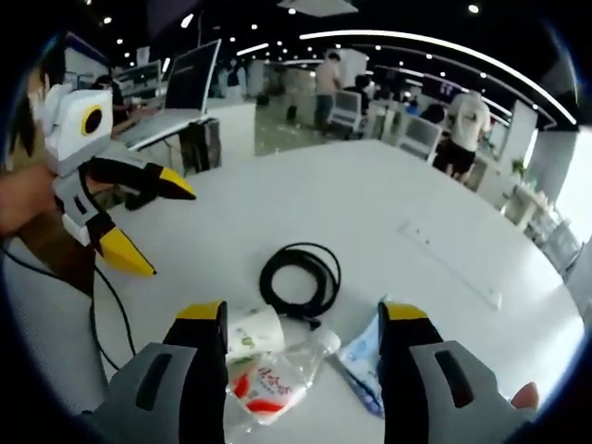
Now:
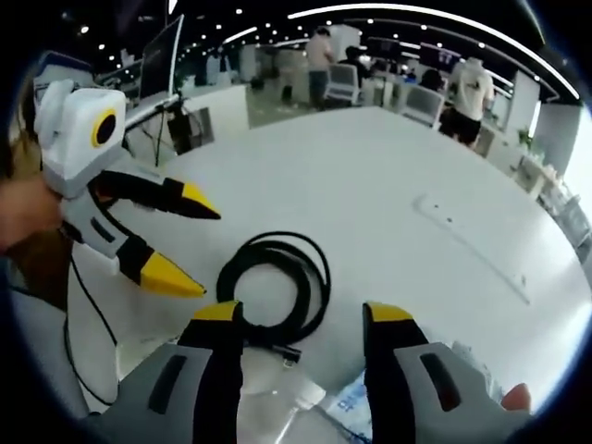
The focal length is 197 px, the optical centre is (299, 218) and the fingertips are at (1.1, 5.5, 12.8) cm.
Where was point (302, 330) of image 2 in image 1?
[321, 307]
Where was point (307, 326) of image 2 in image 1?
[324, 305]
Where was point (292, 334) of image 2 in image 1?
[316, 309]
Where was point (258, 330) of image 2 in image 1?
[291, 306]
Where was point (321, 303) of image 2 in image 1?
[333, 291]
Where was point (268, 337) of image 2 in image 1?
[299, 311]
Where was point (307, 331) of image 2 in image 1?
[324, 308]
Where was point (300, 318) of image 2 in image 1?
[320, 300]
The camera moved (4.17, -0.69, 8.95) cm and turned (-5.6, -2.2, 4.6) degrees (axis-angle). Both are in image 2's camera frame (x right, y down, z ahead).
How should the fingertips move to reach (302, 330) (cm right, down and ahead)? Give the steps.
Match in image 1: (321, 307)
Lens distortion: too large to triangulate
Estimated depth ≈ 14.0 cm
Right of the camera ≈ 0.2 cm
Down from the camera ≈ 9.1 cm
Offset = (right, down, depth) − fingertips = (0.2, 9.1, 14.0) − (1.1, 5.5, 12.8) = (-0.9, 3.6, 1.2) cm
Between the fingers? no
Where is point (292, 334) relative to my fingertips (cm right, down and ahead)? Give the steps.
Match in image 1: (316, 309)
Lens distortion: too large to triangulate
Estimated depth ≈ 13.7 cm
Right of the camera ≈ -0.6 cm
Down from the camera ≈ 9.3 cm
Offset = (right, down, depth) − fingertips = (-0.6, 9.3, 13.7) − (1.1, 5.5, 12.8) = (-1.7, 3.8, 0.9) cm
Between the fingers? no
